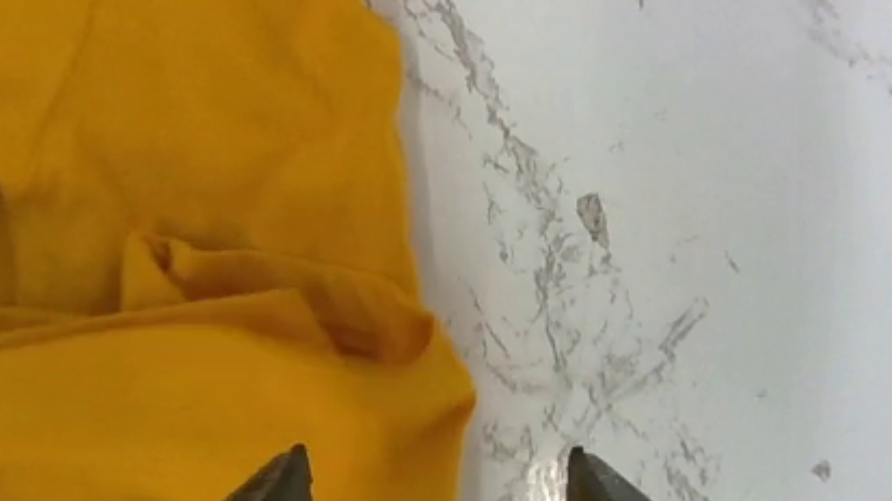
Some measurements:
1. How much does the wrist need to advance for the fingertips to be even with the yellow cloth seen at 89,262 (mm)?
I'd say 71 mm.
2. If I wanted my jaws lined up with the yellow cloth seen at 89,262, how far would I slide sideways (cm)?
Estimate: 8.5 cm to the left.
